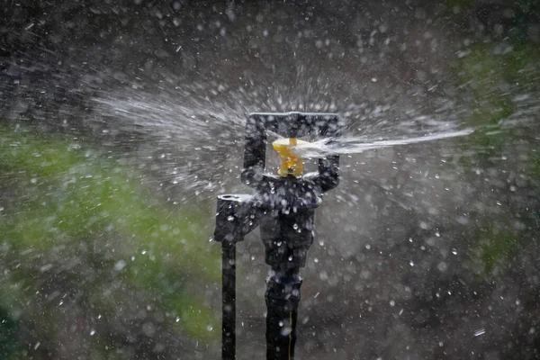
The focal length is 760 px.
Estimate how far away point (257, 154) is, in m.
0.313
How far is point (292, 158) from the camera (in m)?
0.318
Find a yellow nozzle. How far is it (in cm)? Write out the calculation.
Location: (288, 157)
Opposite edges: (284, 139), (293, 175)
Size in pixels = sqrt((293 - 284)^2 + (175 - 139)^2) = 37 px
Actual size ≈ 1.6 cm
Depth = focal length * actual size / size in pixels = 760 * 1.6 / 37 = 32.9 cm
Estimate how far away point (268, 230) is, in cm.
31.0
